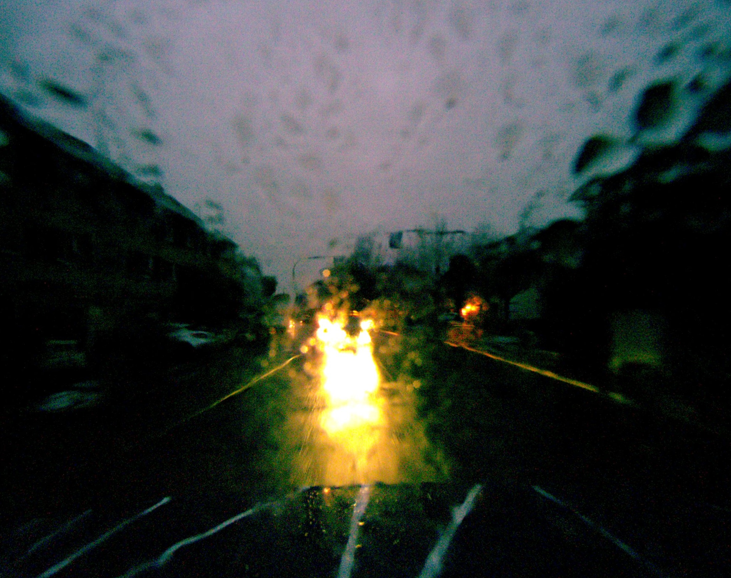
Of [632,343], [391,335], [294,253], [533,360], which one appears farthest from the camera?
[391,335]

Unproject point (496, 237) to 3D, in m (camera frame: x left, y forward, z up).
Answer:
(-12.59, 32.49, 4.93)

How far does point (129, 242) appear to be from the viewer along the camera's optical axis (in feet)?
52.9

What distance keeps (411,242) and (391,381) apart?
1740cm

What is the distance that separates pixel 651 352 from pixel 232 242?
28.8 m

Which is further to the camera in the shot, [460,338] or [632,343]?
[460,338]

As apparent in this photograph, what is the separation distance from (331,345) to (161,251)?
10.9 metres

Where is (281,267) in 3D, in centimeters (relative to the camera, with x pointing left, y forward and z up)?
(616, 2459, 153)

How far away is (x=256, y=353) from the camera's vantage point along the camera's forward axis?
15.6 meters

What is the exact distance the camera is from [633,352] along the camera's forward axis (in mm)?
6735

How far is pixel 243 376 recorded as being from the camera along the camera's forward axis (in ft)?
31.2

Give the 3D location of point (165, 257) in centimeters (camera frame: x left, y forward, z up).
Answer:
(1134, 1909, 176)

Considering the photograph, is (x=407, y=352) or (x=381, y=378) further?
(x=407, y=352)

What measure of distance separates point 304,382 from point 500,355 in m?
7.69

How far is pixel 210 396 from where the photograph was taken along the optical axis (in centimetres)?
726

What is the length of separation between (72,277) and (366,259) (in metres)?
30.1

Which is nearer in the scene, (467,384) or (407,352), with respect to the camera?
(467,384)

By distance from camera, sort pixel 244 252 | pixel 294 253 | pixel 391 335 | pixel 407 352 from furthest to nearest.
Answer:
pixel 244 252 → pixel 391 335 → pixel 294 253 → pixel 407 352

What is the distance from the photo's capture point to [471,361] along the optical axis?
37.7 feet

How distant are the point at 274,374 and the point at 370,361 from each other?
3.82m

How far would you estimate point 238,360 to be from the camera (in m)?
12.9

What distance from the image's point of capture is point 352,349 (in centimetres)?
1724

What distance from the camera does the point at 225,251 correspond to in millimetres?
27716
